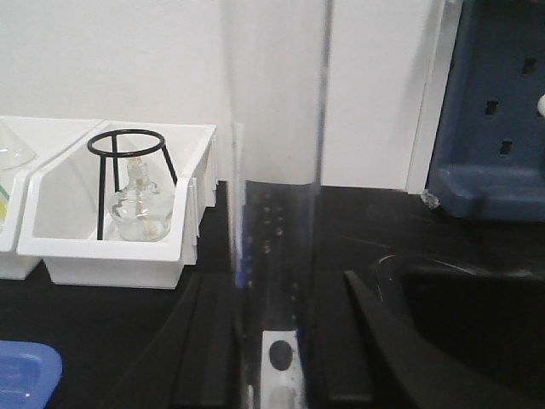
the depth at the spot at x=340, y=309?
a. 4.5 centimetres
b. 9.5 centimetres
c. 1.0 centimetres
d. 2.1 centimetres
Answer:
b. 9.5 centimetres
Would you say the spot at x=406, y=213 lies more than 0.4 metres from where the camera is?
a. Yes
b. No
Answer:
a. Yes
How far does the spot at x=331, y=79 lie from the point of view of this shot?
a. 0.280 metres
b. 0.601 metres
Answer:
b. 0.601 metres
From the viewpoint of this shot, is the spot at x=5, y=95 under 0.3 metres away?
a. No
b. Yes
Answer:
a. No
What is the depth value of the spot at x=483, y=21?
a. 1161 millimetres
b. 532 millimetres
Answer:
b. 532 millimetres
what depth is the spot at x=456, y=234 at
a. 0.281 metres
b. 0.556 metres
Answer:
b. 0.556 metres
